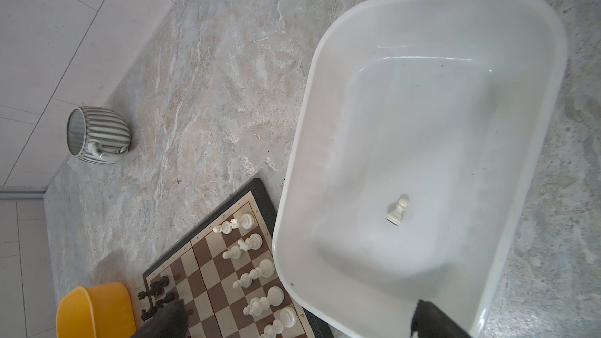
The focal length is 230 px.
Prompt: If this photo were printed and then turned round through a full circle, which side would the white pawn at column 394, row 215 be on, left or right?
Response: right

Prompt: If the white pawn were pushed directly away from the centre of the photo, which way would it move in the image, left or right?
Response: right

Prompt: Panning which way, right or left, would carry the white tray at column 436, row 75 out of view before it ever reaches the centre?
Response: left

